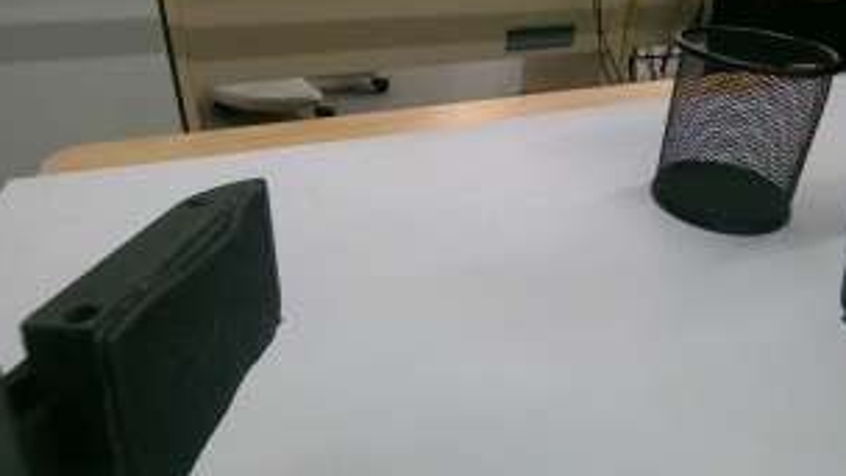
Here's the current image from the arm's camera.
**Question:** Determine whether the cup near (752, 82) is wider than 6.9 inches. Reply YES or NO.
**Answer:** NO

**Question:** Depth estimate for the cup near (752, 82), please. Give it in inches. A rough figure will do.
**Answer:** Roughly 12 inches from the viewpoint.

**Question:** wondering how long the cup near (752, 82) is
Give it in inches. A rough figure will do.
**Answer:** It's 5 inches long.

